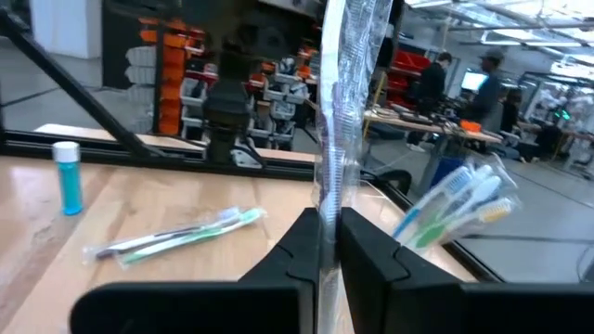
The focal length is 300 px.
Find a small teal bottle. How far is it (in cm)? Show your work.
Location: (65, 148)
Opposite edges: (65, 141), (69, 214)
Apparent size = √((69 − 65)² + (214 − 141)²) = 73 px
True size ≈ 9.4 cm
Depth = focal length × true size / apparent size = 300 × 9.4 / 73 = 38.6 cm
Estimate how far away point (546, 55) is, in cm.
470.3
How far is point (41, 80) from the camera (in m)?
3.453
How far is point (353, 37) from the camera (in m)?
0.109
